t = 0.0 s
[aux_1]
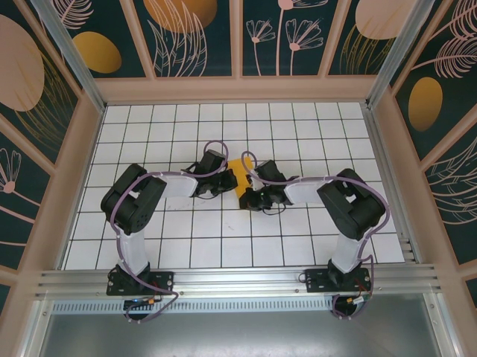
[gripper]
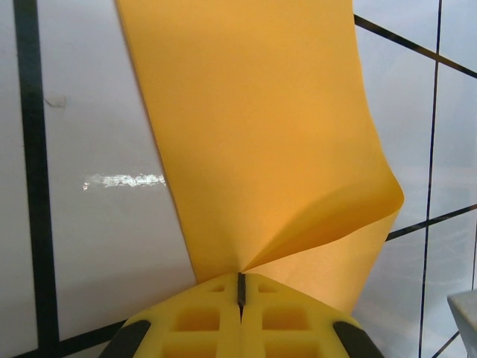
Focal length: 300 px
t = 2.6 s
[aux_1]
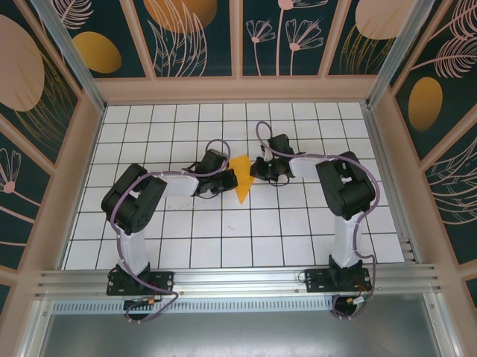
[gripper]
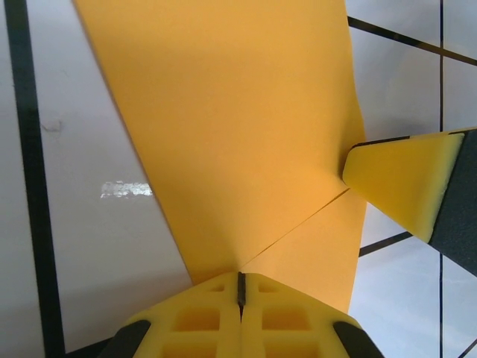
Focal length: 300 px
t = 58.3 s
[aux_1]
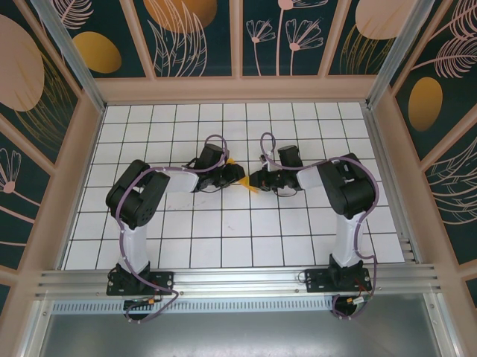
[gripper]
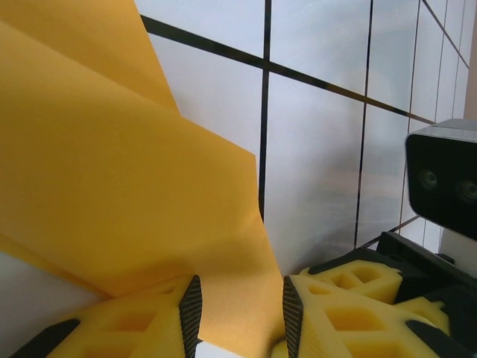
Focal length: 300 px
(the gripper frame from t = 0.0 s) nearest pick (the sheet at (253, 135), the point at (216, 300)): The point at (216, 300).
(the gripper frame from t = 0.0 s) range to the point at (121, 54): 70 millimeters.
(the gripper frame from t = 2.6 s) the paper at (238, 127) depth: 95 millimeters.
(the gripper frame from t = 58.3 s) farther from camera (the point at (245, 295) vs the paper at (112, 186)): The point at (245, 295).
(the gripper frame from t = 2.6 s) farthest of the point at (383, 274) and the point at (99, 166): The point at (383, 274).
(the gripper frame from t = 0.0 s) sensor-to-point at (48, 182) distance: 63 millimeters.
